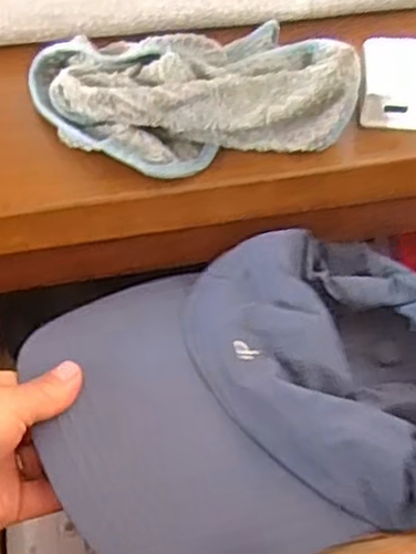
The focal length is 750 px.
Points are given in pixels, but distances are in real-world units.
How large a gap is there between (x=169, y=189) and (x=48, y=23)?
14.0cm

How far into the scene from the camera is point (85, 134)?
0.387 m

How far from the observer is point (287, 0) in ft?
1.502

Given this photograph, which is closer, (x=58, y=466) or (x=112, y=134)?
(x=58, y=466)

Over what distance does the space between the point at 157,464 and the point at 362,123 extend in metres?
0.210

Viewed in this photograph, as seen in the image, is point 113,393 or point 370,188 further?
point 370,188

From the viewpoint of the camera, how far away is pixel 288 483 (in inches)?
13.07

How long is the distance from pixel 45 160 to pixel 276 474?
7.98 inches

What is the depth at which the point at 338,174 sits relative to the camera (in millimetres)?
412

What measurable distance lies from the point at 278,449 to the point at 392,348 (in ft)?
0.331

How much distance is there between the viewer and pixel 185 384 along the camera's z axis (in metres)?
0.343

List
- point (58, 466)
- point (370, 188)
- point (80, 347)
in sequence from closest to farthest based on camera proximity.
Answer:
point (58, 466) < point (80, 347) < point (370, 188)

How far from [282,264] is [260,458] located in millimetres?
104

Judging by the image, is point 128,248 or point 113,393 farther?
point 128,248

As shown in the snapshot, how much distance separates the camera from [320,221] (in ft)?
1.481

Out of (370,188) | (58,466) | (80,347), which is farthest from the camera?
(370,188)

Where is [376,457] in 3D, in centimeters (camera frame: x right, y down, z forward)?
(7.4, 7.9, 32.9)

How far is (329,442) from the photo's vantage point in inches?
13.00

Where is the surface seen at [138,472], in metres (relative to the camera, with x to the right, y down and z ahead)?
(-0.030, 0.086, 0.321)

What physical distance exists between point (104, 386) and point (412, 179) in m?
0.200

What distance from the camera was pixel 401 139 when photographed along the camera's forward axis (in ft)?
1.356

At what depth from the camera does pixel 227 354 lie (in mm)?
355

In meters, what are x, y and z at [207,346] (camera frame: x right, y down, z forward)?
(0.000, 0.034, 0.359)
